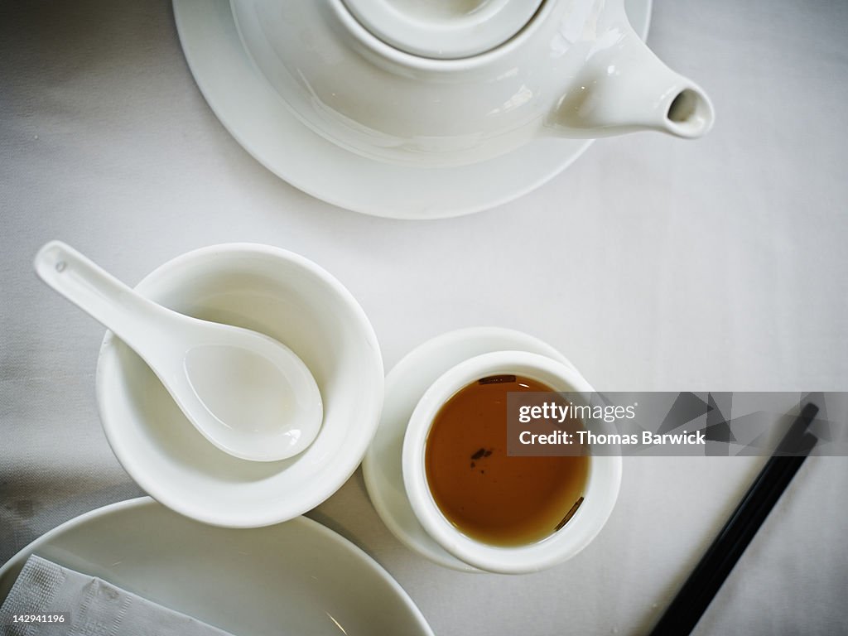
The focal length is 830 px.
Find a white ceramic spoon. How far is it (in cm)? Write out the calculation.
Pixel: (200, 363)
Opposite edges: (37, 253), (315, 436)
Size in pixels = sqrt((315 - 37)^2 + (436 - 253)^2) = 333 px
Physical size ≈ 13.1 cm
Distance from the camera = focal length * physical size / size in pixels = 830 * 13.1 / 333 = 32.7 cm
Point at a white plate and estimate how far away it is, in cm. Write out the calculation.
Pixel: (399, 417)
Opposite edges: (384, 522), (472, 327)
Size in pixels = sqrt((472 - 384)^2 + (522 - 327)^2) = 214 px
Physical size ≈ 9.1 cm
Distance from the camera = focal length * physical size / size in pixels = 830 * 9.1 / 214 = 35.3 cm
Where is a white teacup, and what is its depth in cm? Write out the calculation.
Pixel: (471, 546)
Opposite edges: (453, 368), (555, 563)
Size in pixels = sqrt((555 - 453)^2 + (563 - 368)^2) = 220 px
Physical size ≈ 8.2 cm
Distance from the camera = focal length * physical size / size in pixels = 830 * 8.2 / 220 = 30.9 cm
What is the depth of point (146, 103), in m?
0.367
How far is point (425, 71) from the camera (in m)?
0.274
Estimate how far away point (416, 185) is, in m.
0.344
